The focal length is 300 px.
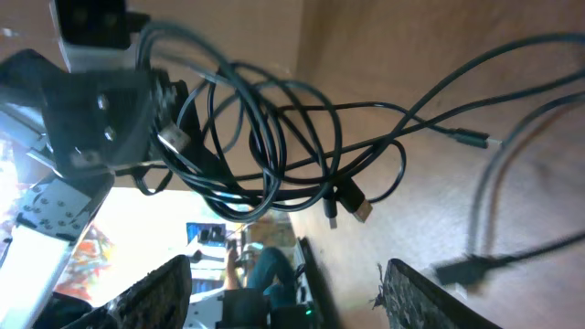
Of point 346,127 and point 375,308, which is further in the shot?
point 346,127

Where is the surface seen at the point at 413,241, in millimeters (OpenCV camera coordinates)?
(114, 72, 273)

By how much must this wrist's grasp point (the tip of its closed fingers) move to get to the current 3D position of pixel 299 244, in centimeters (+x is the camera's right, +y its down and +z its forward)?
(2.0, 13.5, 52.9)

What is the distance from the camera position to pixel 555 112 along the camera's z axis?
0.517ft

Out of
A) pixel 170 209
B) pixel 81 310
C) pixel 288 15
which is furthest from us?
pixel 170 209

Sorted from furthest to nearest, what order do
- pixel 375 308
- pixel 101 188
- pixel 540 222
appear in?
1. pixel 375 308
2. pixel 101 188
3. pixel 540 222

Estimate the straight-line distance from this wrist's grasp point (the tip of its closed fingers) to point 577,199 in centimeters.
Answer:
15.2

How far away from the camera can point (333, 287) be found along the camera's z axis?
1.543 feet

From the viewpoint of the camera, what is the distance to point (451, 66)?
0.237 meters

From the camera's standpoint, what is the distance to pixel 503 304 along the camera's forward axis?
180 mm

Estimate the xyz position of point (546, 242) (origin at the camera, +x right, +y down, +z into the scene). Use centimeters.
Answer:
(13.8, 4.3, 15.9)

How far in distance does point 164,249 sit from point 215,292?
270.4cm

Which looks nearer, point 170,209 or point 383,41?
point 383,41

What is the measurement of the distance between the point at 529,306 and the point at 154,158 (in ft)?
0.811

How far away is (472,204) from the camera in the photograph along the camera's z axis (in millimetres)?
209

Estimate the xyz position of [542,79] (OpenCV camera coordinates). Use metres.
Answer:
(0.142, -0.047, 0.165)

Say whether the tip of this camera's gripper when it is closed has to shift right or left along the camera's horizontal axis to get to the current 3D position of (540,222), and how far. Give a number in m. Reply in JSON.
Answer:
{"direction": "right", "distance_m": 0.138}

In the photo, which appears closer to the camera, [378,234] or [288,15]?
[378,234]

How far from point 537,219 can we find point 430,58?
0.161 meters

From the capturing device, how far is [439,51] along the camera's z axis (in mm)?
252

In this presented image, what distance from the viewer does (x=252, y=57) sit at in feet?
2.718

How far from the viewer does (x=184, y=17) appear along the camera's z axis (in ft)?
2.524

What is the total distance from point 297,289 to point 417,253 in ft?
1.133

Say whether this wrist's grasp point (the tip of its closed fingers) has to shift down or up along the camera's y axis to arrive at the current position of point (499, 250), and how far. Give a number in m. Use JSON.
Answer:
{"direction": "down", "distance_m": 0.020}

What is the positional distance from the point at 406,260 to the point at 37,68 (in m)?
0.364

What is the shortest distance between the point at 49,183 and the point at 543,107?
1.273 ft

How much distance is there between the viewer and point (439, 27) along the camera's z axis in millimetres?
253
